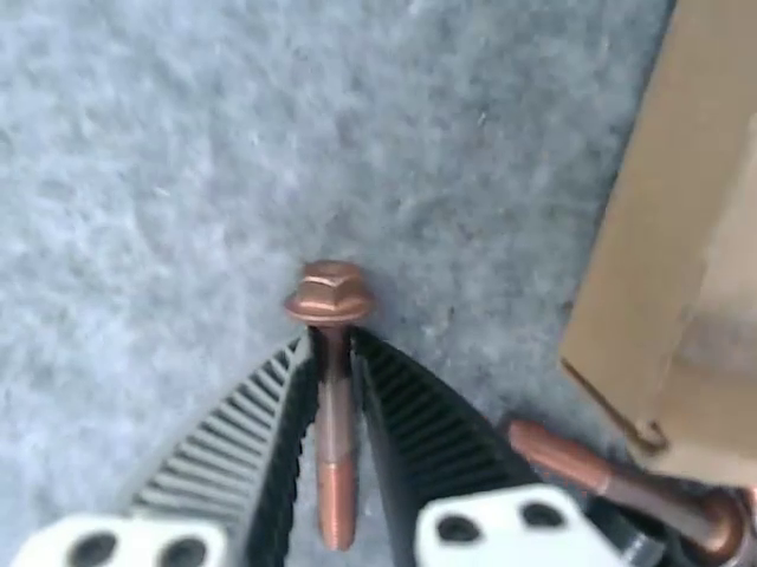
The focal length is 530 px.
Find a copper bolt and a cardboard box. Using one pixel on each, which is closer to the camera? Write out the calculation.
Copper bolt: at (711, 520), depth: about 13.1 cm
Cardboard box: at (660, 337), depth: about 9.3 cm
Comparison: 9.3 < 13.1
Closer to the camera: cardboard box
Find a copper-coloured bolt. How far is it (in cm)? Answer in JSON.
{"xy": [332, 298], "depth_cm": 11.2}
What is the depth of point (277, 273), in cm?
12.2
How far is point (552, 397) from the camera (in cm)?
13.4
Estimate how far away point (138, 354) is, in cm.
12.5
